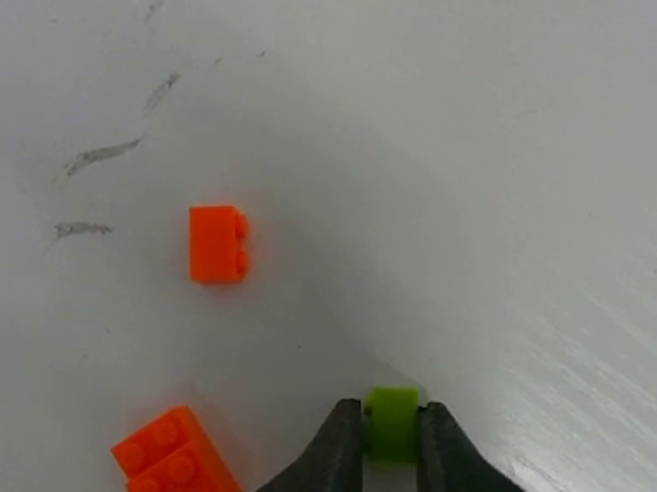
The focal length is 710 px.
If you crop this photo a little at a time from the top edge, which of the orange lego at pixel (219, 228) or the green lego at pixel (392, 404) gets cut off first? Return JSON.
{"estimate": "the orange lego"}

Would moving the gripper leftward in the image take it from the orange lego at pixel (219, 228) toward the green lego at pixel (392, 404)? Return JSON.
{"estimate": "no"}

